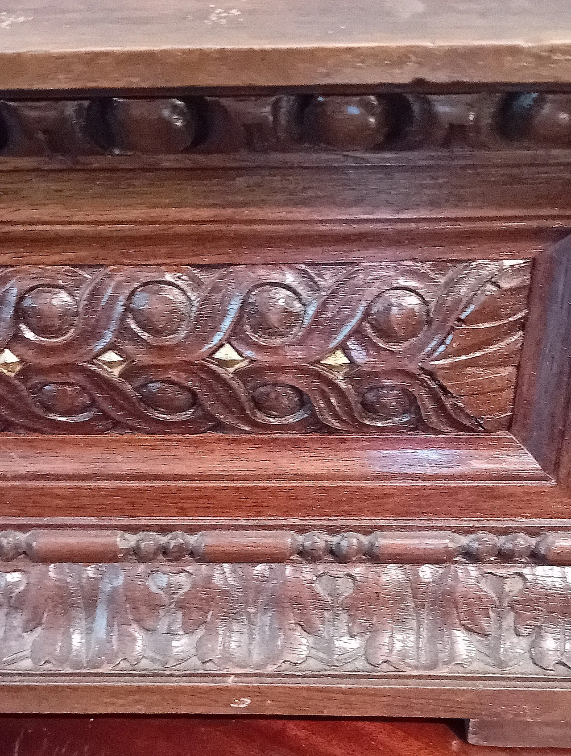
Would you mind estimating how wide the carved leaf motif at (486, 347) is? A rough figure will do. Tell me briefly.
0.02m wide.
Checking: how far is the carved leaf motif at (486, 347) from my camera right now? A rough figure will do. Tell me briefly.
It's 0.26m away.
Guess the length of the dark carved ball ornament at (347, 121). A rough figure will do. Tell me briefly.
Roughly 0.02m.
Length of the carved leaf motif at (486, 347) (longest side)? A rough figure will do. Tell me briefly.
around 0.05m
